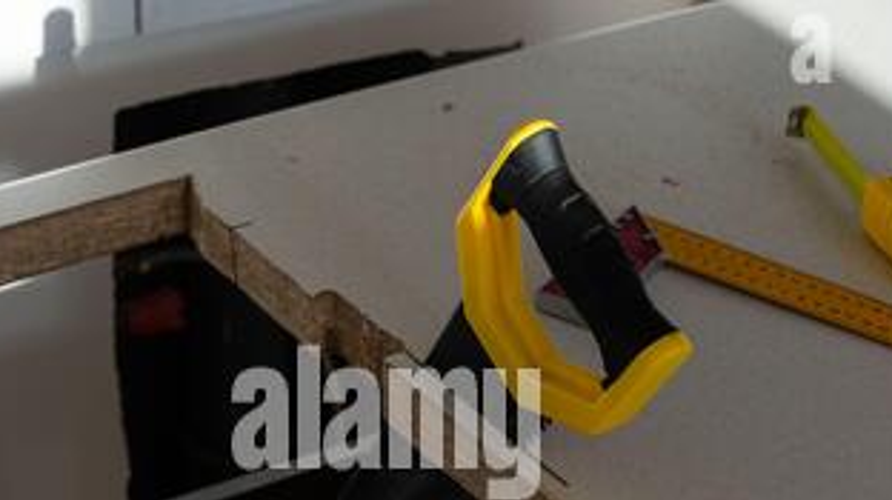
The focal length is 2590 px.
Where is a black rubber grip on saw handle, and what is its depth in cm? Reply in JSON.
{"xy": [578, 250], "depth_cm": 106.4}
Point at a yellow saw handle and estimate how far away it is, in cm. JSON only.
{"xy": [578, 278], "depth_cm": 106.4}
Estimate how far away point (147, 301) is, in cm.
142.4
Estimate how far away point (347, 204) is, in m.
1.23
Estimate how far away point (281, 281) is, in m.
1.18
